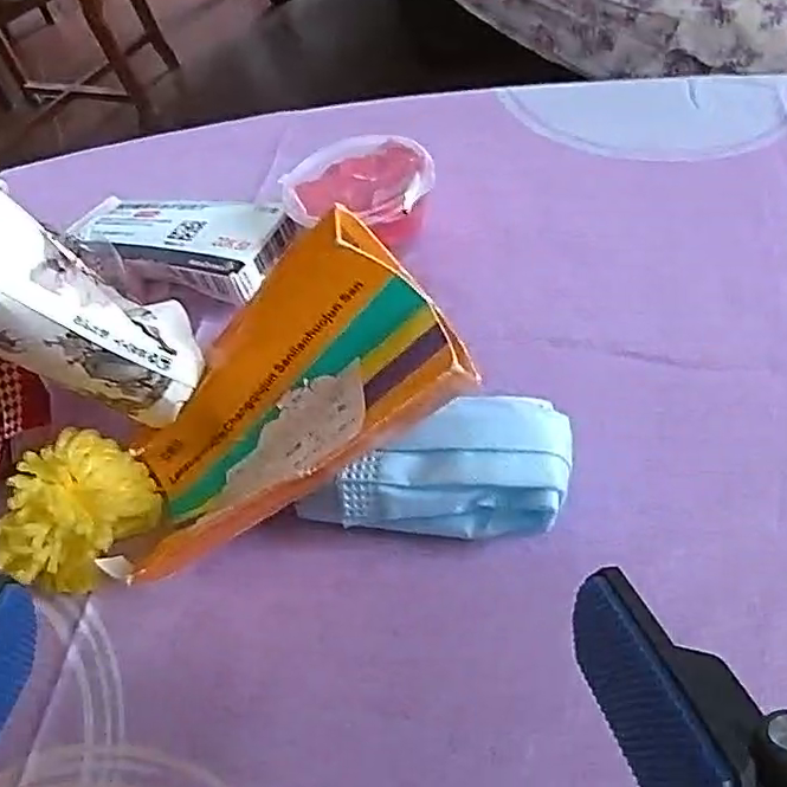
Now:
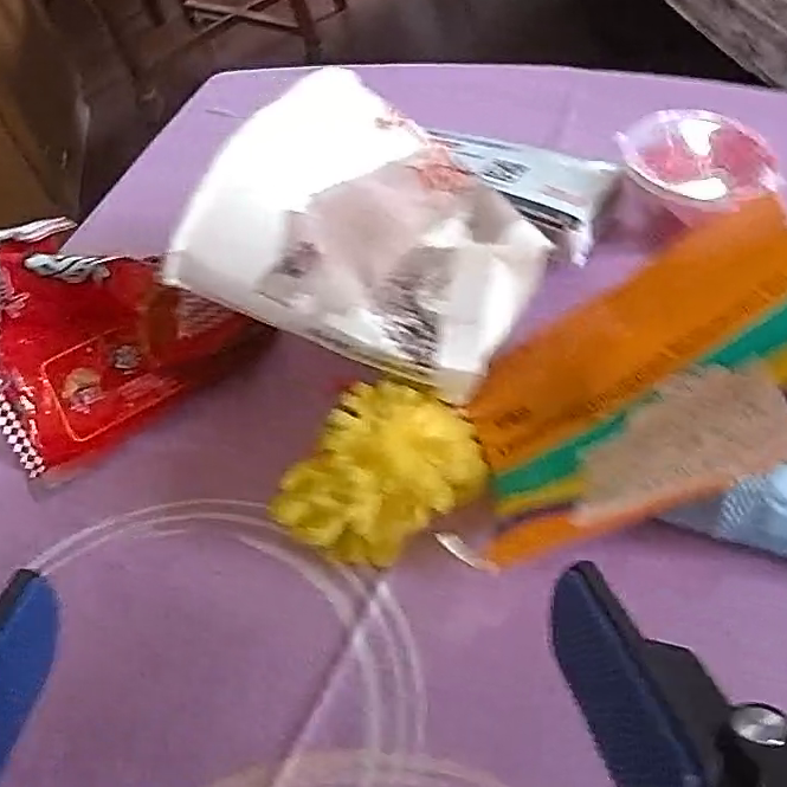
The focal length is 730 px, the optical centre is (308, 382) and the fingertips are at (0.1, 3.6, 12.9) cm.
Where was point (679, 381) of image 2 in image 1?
[294, 394]
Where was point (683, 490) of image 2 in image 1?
[266, 492]
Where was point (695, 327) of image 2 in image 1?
[295, 344]
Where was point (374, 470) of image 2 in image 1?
[47, 521]
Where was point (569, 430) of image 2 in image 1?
[216, 452]
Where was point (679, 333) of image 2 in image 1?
[284, 352]
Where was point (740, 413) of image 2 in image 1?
[330, 415]
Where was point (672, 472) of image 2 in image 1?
[274, 477]
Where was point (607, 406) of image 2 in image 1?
[238, 426]
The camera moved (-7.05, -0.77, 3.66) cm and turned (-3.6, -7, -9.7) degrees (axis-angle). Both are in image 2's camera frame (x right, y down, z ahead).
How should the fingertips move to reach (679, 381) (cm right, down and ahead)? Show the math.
In image 1: (294, 394)
Lens distortion: too large to triangulate
Depth by eye ≈ 16.2 cm
Right of the camera ≈ 9.1 cm
Down from the camera ≈ 0.0 cm
Offset = (right, down, depth) - fingertips = (9.1, 0.0, 16.2) - (0.1, 3.6, 12.9) = (9.0, -3.6, 3.3) cm
Between the fingers? no
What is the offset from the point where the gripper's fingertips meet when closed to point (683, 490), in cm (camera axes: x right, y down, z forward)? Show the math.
In image 1: (266, 492)
Lens distortion: too large to triangulate
Depth by eye ≈ 13.6 cm
Right of the camera ≈ 7.8 cm
Down from the camera ≈ 2.2 cm
Offset = (right, down, depth) - fingertips = (7.8, 2.2, 13.6) - (0.1, 3.6, 12.9) = (7.7, -1.4, 0.7) cm
Between the fingers? no
